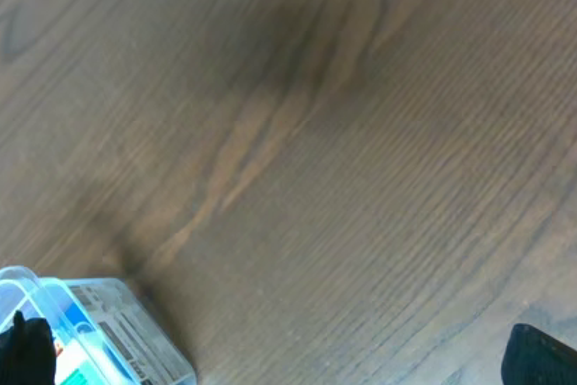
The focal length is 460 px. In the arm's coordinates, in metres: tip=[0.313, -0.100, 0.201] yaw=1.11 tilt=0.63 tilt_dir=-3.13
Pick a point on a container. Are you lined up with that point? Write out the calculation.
Container: pixel (124, 375)
Going straight down, the gripper lands at: (381, 285)
Gap right in the picture ~ -0.146 m
Gap up in the picture ~ -0.055 m
Picture right, in the arm's axes = (cos(yaw), sin(yaw)) = (cos(1.11), sin(1.11)) = (0.445, 0.896)
Picture up, in the arm's axes = (-sin(yaw), cos(yaw)) = (-0.896, 0.445)
Move = gap right * picture right + gap up * picture up = -0.146 * (0.445, 0.896) + (-0.055) * (-0.896, 0.445) = (-0.016, -0.155) m
Target = tip + move = (0.313, -0.100) + (-0.016, -0.155) = (0.297, -0.255) m
Distance to move = sqrt((-0.016)**2 + (-0.155)**2) = 0.156 m
Lined up (within 0.02 m)? 0.156 >= 0.02, so no
